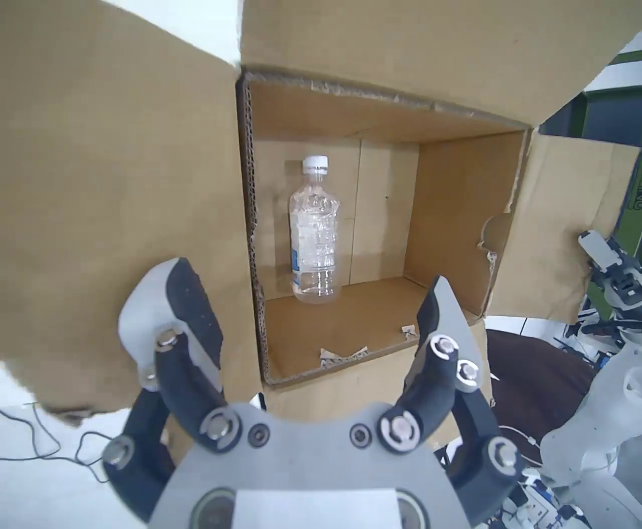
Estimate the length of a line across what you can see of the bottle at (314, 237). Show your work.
True size ≈ 18.2 cm
Edges: (313, 156), (315, 303)
Size in the image = √((315 - 313)² + (303 - 156)²) = 147 px
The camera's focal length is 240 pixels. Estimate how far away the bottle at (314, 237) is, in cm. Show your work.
Depth = focal length · true size / size in the image = 240 · 18.2 / 147 = 29.7 cm
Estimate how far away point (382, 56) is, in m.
0.142
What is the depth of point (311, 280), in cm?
30.9
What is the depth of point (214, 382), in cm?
8.3
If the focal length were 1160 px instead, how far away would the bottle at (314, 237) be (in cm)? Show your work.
Depth = focal length · true size / size in the image = 1160 · 18.2 / 147 = 143.6 cm
